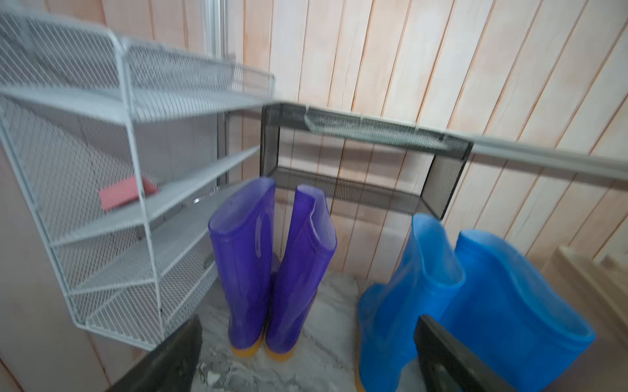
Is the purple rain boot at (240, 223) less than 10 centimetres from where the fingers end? no
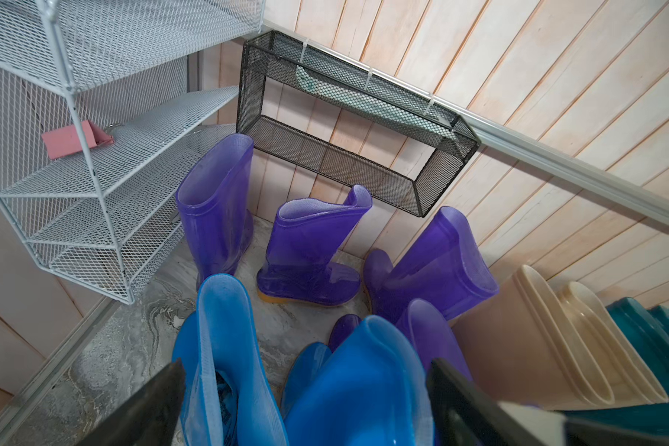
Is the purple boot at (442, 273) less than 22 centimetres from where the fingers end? no
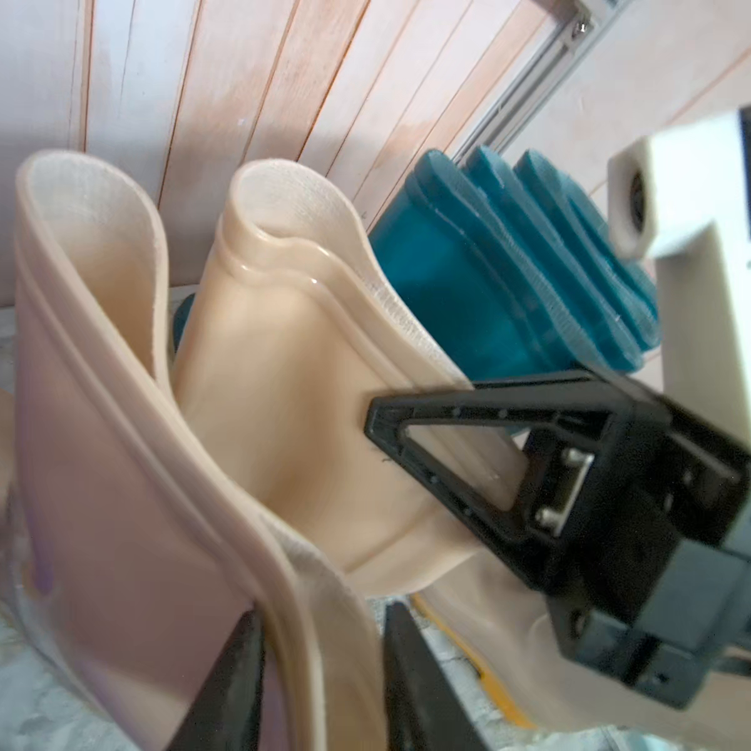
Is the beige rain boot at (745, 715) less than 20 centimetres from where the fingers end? no
